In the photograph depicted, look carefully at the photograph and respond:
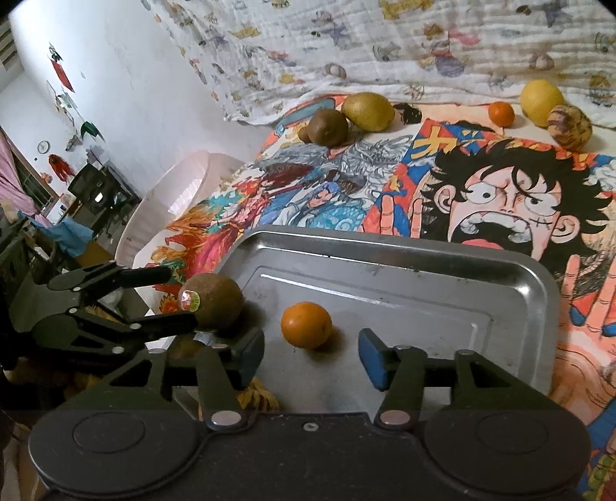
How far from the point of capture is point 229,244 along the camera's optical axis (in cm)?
33.7

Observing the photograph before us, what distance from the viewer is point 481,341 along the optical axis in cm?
15.4

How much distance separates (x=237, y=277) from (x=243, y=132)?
0.618m

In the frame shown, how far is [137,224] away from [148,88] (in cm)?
56.7

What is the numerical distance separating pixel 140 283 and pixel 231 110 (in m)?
0.574

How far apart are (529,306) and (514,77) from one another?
297 mm

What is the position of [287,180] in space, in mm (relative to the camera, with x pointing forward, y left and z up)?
(360, 31, 109)

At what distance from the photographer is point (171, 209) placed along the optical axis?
1161mm

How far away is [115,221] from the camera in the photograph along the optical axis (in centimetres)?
323.2

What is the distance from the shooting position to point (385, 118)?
324 millimetres

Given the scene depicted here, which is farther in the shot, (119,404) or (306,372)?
(306,372)

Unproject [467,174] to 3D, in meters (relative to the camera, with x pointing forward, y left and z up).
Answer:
(0.238, -0.150, 0.088)

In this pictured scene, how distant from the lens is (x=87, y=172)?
8.770 feet

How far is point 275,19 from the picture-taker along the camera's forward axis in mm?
347

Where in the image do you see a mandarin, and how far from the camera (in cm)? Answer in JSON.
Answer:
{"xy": [305, 325], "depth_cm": 18.5}

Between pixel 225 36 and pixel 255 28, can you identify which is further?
pixel 225 36

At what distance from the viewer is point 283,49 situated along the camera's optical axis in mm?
404

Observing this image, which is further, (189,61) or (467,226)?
(189,61)
